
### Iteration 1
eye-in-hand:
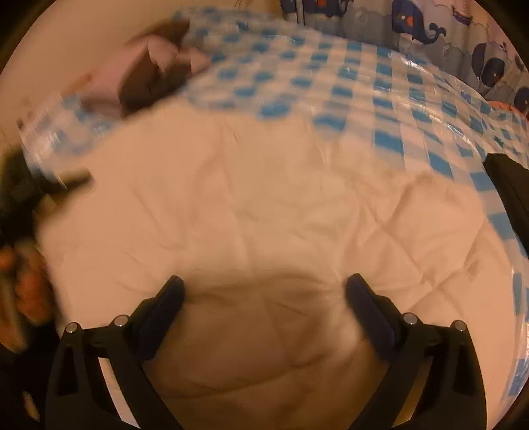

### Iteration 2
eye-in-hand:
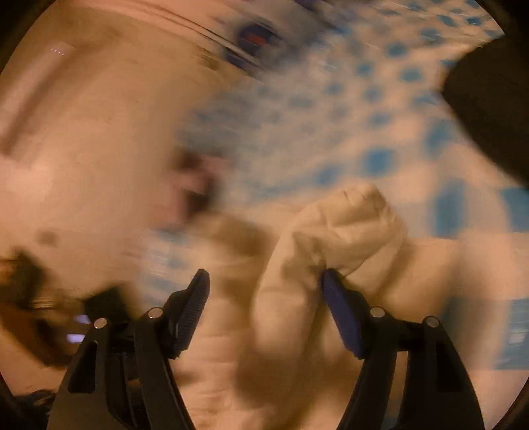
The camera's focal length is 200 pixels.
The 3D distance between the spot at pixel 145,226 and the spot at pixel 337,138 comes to 1104 millimeters.
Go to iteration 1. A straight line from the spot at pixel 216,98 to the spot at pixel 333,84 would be 327 millimeters long.
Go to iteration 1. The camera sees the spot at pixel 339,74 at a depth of 469 millimeters.
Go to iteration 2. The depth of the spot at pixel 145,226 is 1052 millimeters.
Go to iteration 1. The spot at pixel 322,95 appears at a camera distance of 436 millimeters.
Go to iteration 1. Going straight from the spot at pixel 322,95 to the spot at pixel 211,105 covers 280 millimeters.
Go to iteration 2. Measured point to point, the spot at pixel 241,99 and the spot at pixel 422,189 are 849 millimeters apart.
